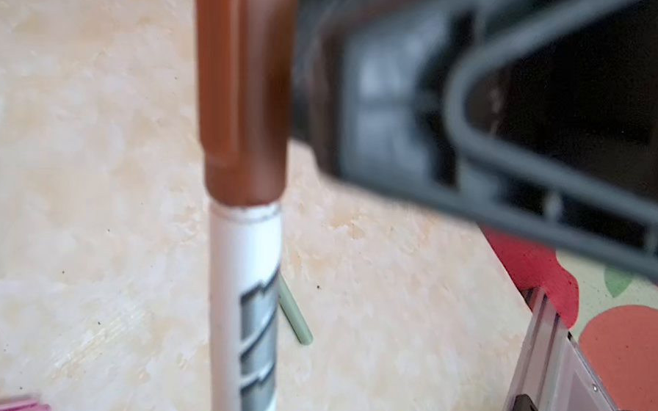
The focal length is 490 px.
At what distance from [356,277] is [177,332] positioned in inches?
8.02

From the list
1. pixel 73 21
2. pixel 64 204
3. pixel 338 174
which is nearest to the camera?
pixel 338 174

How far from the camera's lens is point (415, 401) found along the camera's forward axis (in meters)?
0.469

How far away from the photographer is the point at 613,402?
0.794 m

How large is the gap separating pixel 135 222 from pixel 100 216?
2.5 cm

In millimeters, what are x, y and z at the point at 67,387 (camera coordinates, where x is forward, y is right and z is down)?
(251, -143, 93)

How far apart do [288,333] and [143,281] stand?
12.5cm

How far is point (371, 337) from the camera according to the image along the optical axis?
1.502ft

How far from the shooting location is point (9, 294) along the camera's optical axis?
0.244 m

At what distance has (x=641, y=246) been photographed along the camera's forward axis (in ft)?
0.237

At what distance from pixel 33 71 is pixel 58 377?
0.189 meters

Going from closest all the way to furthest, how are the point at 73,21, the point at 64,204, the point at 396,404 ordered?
the point at 64,204
the point at 73,21
the point at 396,404

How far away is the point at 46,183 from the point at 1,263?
56 millimetres

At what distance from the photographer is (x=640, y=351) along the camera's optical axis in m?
0.756

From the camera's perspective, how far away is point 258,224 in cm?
6.2

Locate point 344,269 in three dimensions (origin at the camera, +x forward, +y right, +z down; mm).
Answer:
(468, 9, 54)

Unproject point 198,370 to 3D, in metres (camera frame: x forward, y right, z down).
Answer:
(0.316, -0.087, 0.100)

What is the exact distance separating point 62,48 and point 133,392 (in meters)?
0.230

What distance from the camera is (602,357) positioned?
0.781 metres

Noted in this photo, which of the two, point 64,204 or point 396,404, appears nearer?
point 64,204

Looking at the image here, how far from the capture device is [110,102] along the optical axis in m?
0.341

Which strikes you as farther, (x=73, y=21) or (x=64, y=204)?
(x=73, y=21)
